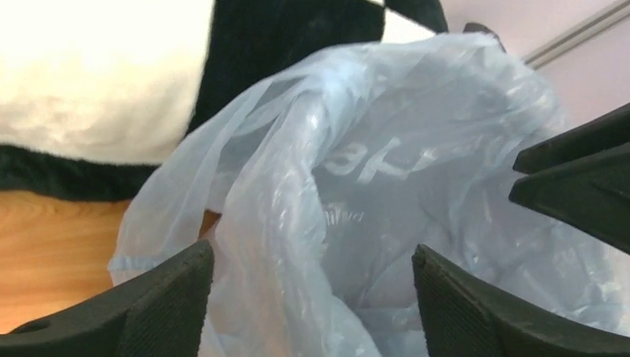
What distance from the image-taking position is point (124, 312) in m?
0.083

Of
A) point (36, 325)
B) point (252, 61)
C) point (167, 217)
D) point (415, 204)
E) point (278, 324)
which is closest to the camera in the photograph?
point (36, 325)

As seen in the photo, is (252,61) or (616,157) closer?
(616,157)

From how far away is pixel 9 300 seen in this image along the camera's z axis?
322 mm

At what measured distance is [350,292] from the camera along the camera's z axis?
415 millimetres

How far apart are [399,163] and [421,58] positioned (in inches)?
4.19

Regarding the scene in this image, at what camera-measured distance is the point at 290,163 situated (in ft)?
0.558

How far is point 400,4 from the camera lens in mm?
392

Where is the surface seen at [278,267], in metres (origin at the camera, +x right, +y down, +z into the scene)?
(-0.013, 0.033, 0.156)

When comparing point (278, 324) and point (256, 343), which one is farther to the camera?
point (256, 343)

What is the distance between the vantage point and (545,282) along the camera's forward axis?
289mm

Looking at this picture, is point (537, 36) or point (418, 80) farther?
point (537, 36)

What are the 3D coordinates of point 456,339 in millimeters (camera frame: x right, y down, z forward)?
(34, 39, 103)

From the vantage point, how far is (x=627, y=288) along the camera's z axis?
268 millimetres

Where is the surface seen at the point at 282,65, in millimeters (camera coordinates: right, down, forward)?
(-23, -81, 311)

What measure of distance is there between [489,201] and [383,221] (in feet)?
0.348

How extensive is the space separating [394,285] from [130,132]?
0.264m

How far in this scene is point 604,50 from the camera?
0.811 meters

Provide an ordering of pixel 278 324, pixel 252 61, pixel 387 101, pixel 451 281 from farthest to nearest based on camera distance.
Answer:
pixel 252 61
pixel 387 101
pixel 278 324
pixel 451 281

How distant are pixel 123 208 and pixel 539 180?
0.341 metres

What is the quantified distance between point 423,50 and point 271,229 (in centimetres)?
13.3

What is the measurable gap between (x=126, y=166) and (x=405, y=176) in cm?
20.7

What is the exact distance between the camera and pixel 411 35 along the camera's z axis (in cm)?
39.5
